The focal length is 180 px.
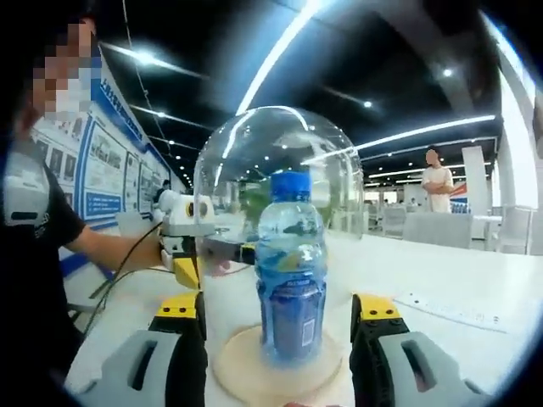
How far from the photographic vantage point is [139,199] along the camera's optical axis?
2.807 metres

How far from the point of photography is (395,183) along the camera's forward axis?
4500mm

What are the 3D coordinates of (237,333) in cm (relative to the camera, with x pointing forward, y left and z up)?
(20.8, 5.8, -18.0)

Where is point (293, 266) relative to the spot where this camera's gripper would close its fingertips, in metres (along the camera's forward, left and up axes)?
(0.010, -0.001, 0.009)

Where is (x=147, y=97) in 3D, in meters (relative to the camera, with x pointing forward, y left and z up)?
(2.112, 2.368, 2.019)

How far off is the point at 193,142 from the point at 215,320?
4881 mm

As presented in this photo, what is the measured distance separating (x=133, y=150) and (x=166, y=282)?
3.392 m

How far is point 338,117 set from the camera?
121.02 inches

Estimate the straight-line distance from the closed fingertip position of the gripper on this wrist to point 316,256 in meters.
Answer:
0.030

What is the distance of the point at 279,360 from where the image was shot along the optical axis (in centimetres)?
14.7

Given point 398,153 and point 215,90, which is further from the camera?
point 398,153

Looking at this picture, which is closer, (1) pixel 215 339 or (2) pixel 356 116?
(1) pixel 215 339

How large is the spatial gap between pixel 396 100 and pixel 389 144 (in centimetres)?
161.5

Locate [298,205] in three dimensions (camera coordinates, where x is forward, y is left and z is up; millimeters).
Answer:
(140, -16, 2)

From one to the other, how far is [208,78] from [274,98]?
1222 millimetres

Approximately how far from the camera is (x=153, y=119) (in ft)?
9.295

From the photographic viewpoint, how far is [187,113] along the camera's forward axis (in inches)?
114.83

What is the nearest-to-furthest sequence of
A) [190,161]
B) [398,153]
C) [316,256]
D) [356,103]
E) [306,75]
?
[316,256]
[306,75]
[356,103]
[398,153]
[190,161]

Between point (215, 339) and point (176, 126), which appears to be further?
point (176, 126)

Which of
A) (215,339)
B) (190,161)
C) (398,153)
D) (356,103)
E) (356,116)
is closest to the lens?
(215,339)

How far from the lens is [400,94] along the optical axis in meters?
1.980

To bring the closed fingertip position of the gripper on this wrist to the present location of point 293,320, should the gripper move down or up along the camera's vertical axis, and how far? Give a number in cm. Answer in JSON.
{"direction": "down", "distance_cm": 4.5}

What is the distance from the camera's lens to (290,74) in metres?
2.123

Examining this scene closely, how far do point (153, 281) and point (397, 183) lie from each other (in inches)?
224.46

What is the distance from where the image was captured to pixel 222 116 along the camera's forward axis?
10.366ft

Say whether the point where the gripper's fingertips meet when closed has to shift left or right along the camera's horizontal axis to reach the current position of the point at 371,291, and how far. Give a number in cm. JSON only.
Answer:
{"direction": "right", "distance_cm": 20.3}

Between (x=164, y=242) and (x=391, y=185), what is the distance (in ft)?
18.791
